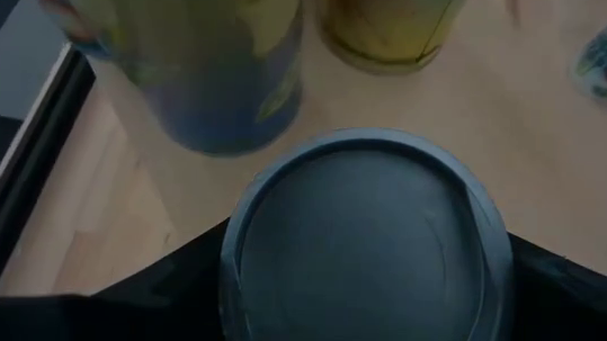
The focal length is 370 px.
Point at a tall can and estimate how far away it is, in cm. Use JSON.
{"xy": [389, 5], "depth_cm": 13.5}
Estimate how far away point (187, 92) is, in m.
0.106
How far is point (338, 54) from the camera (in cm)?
17.0
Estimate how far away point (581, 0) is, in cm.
40.3
